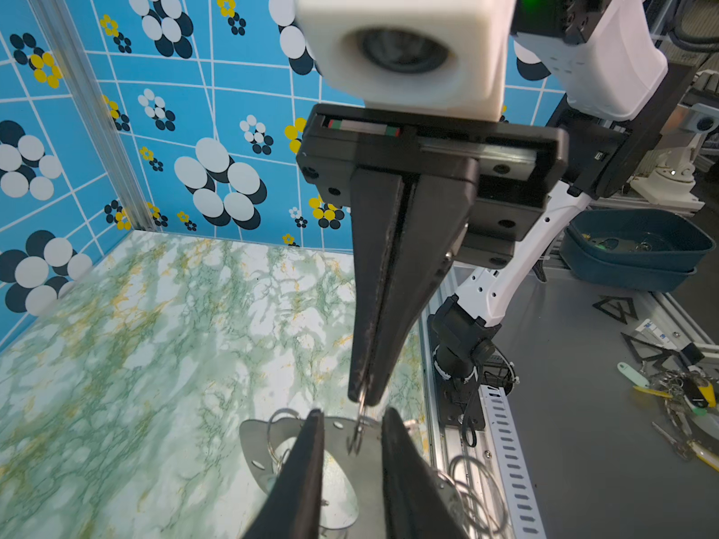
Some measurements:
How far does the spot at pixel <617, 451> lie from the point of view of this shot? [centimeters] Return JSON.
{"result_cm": 49.7}
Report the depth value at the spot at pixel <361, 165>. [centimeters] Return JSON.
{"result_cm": 13.5}
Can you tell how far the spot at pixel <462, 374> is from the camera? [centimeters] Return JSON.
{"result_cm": 50.4}
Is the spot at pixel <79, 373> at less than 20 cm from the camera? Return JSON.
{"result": false}
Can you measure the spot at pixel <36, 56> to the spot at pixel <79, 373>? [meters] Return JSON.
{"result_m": 0.573}
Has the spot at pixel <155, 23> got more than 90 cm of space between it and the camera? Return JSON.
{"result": false}
